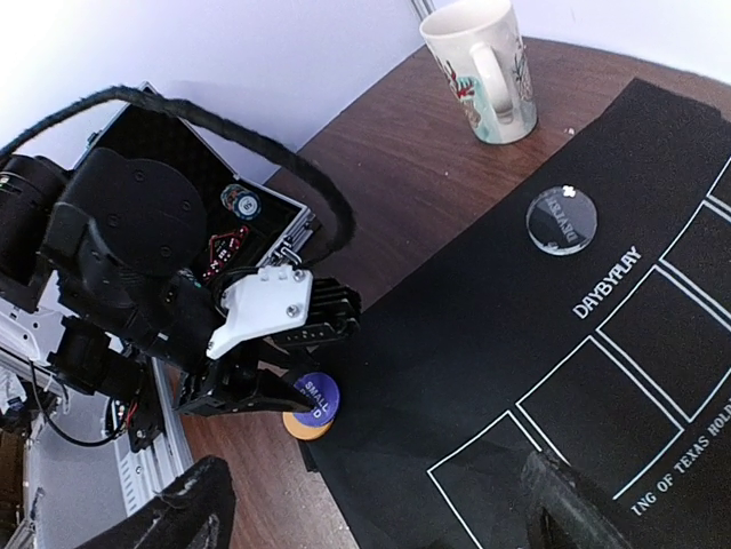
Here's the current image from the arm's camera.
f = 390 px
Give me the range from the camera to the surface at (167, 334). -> About 21.1 cm
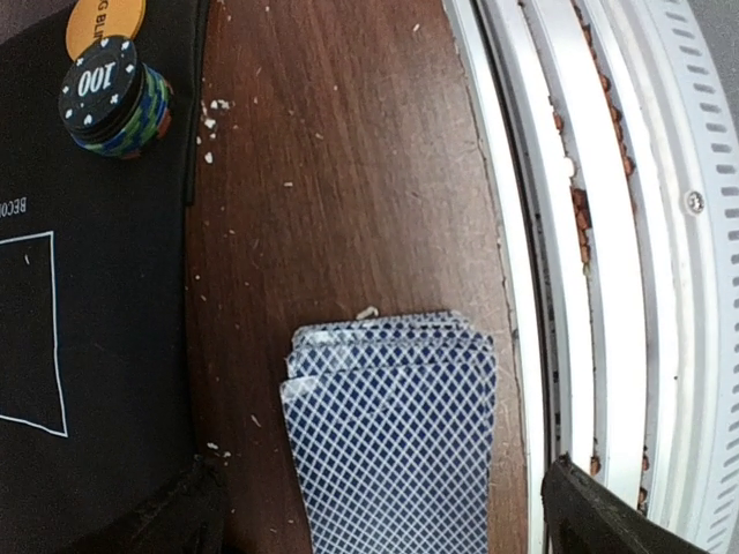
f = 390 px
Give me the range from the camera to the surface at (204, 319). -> About 13.8 cm
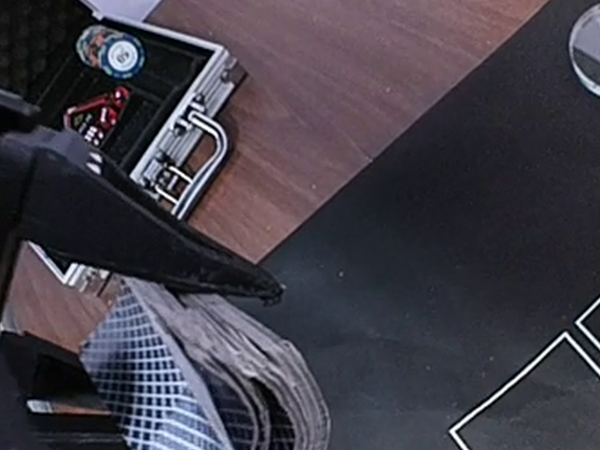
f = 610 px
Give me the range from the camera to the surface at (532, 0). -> About 34.9 cm
